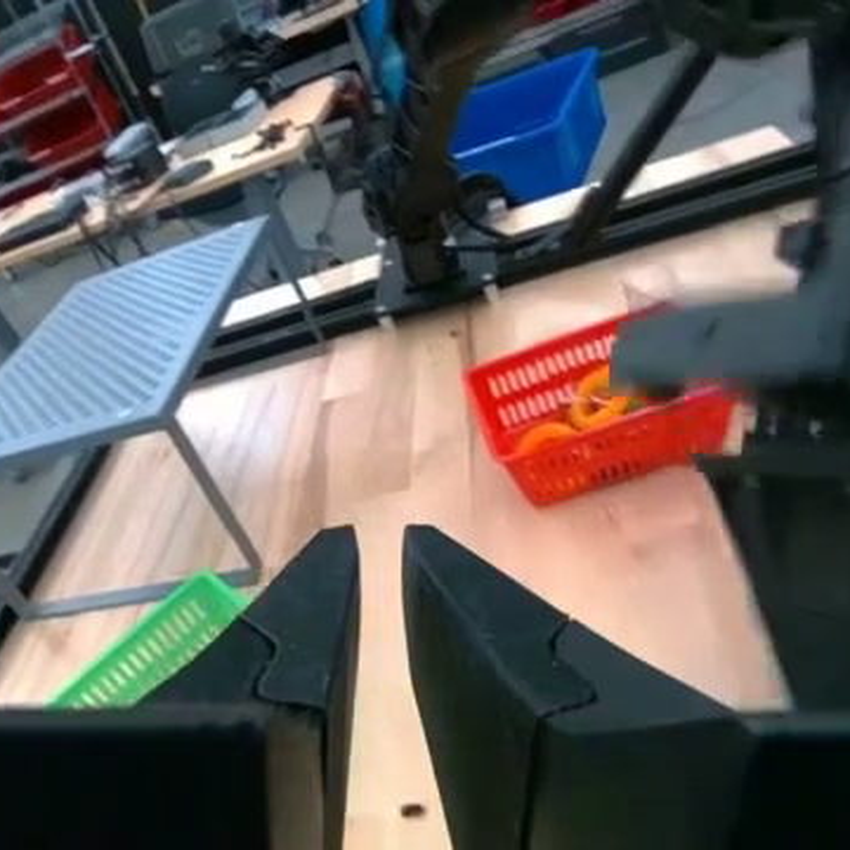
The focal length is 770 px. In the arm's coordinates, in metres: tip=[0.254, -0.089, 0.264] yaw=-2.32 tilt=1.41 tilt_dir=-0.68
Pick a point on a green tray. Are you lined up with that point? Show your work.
Green tray: at (199, 610)
Spot straight below the gripper: below the image
Gap right in the image ≈ -0.179 m
Gap up in the image ≈ 0.283 m
Image right, in the arm's axes = (cos(yaw), sin(yaw)) = (cos(-2.32), sin(-2.32)) = (-0.681, -0.732)
Image up, in the arm's axes = (-sin(yaw), cos(yaw)) = (0.732, -0.681)
Move = gap right * image right + gap up * image up = -0.179 * (-0.681, -0.732) + 0.283 * (0.732, -0.681) = (0.329, -0.062) m
New position = tip + move = (0.254, -0.089) + (0.329, -0.062) = (0.583, -0.151) m
Length of the move = sqrt(0.329^2 + (-0.062)^2) = 0.335 m
Lined up (within 0.02 m)? 0.335 >= 0.02, so no
